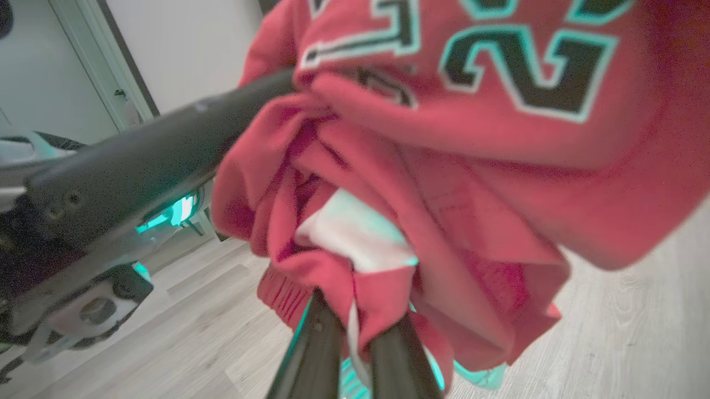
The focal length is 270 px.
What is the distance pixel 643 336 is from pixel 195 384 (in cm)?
110.5

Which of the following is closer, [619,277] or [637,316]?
[637,316]

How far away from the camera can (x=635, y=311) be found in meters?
0.645

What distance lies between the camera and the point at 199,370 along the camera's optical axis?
0.799 meters

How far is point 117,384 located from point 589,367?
49.47 inches

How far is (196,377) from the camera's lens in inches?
30.57

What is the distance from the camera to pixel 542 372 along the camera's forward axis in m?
0.579

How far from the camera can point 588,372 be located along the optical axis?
1.823 feet

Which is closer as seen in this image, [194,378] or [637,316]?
[637,316]

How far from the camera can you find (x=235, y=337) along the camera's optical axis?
872 mm

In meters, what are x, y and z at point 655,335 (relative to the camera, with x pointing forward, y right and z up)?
(0.584, 0.658, -0.295)

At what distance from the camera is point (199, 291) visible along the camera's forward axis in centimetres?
117.3

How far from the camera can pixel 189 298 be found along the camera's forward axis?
44.97 inches

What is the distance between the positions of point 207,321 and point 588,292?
1.183 meters

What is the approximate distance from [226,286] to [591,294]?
1233 mm

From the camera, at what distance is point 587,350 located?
1.950 ft

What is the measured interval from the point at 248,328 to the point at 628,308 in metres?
1.044

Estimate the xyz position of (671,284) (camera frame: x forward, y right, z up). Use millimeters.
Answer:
(685, 812, -214)

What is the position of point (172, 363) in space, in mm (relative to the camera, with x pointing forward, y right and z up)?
(846, -561, -503)

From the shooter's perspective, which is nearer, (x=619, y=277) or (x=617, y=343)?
(x=617, y=343)

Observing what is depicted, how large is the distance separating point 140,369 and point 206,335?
0.206m
